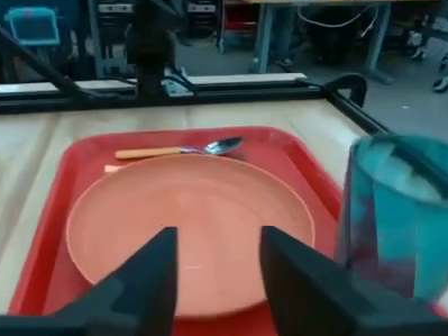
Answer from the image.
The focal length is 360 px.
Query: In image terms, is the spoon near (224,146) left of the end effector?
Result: No.
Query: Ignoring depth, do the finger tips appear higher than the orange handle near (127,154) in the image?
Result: No.
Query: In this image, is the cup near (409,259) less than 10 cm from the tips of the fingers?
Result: No.
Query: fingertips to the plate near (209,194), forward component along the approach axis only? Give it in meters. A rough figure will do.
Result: 0.29 m.
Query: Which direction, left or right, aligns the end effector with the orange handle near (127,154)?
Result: Left.
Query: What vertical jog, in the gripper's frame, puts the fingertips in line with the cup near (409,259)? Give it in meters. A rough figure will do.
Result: 0.06 m down.
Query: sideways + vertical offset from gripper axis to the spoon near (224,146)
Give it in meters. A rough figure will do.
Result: 0.05 m to the right, 0.09 m down.
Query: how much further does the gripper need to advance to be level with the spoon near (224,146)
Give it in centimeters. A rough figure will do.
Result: 42 cm.
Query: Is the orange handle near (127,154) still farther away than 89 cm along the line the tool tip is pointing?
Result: No.
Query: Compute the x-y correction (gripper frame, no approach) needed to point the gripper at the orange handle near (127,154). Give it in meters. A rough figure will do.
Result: 0.09 m to the left, 0.09 m down.
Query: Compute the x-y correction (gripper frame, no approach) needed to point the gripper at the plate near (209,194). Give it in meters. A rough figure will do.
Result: 0.02 m to the right, 0.11 m down.
